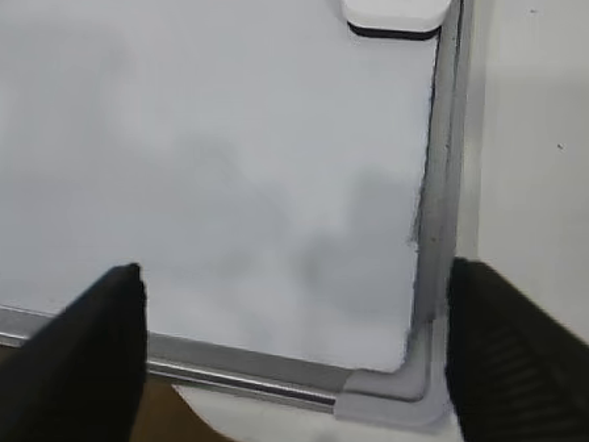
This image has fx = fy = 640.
(1) Hey, which is nearer the camera, the spot at pixel (531, 150) or the spot at pixel (480, 361)?
Solution: spot at pixel (480, 361)
(2) Hey, which is nearer the camera, the spot at pixel (397, 386) or the spot at pixel (203, 62)?
Solution: spot at pixel (397, 386)
(3) Hey, which is nearer the camera, the spot at pixel (153, 407) or the spot at pixel (385, 8)?
Solution: spot at pixel (153, 407)
